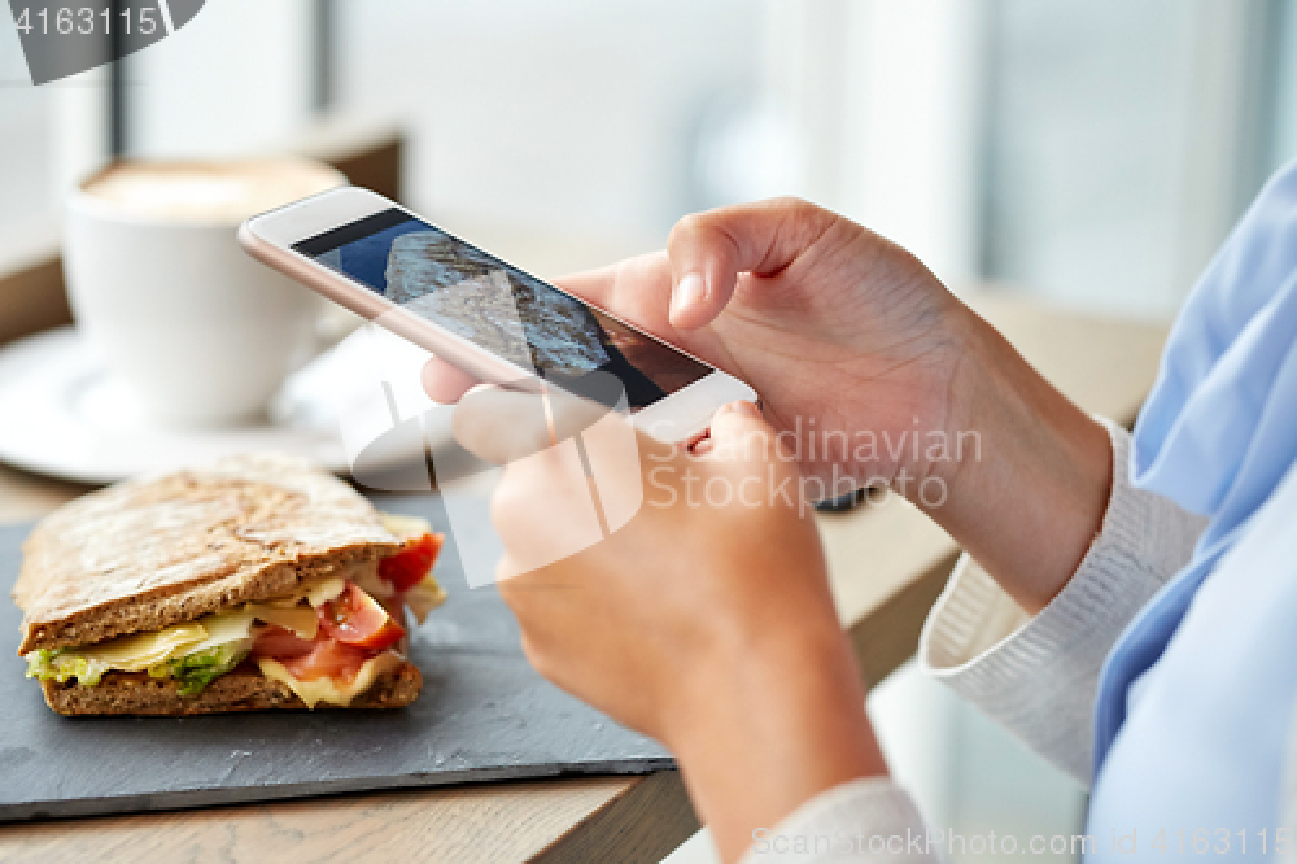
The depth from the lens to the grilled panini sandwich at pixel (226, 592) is 48.0cm.
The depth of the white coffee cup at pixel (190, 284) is 62.3cm.
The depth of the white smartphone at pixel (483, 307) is 47.8cm.
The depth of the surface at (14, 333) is 73.6cm.
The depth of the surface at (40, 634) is 47.4cm.
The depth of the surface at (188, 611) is 47.9cm.
